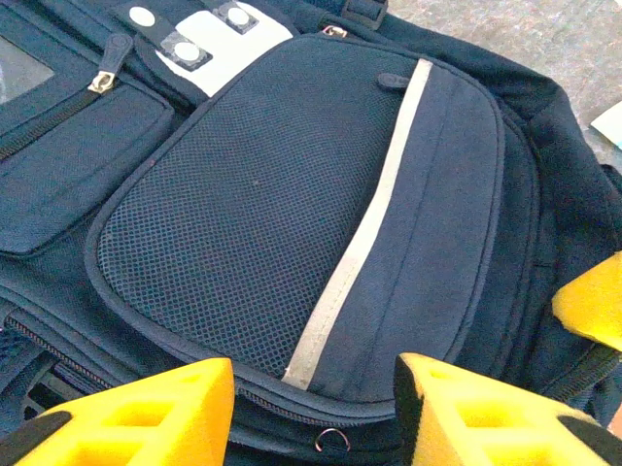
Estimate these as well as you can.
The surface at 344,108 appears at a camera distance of 224 mm.
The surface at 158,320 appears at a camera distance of 140 mm.
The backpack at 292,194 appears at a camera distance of 183 mm.
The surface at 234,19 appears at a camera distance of 266 mm.
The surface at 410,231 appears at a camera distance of 176 mm.
